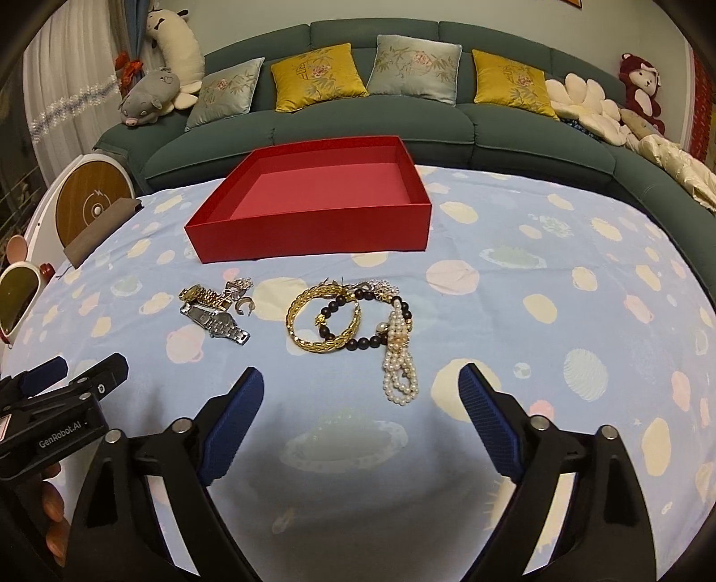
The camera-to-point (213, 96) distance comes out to 99.9 centimeters.
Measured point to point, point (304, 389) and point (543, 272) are 23.8 centimeters apart.
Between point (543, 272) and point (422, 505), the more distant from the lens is point (543, 272).
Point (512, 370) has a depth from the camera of 16.3 centimeters.
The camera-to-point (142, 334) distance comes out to 20.3 centimeters.
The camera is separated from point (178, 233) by 32.5 centimeters.
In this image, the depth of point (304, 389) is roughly 16.9 centimeters.
